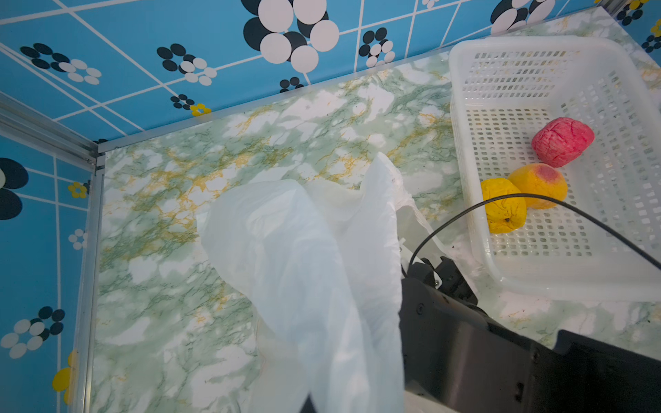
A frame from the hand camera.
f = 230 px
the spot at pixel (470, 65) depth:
38 cm
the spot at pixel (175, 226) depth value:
39 cm
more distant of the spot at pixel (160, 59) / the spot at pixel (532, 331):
the spot at pixel (160, 59)
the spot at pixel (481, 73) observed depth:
40 cm
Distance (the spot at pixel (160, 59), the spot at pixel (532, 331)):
69 cm
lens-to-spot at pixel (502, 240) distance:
37 cm
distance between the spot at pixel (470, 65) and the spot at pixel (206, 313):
56 cm
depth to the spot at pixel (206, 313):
35 cm
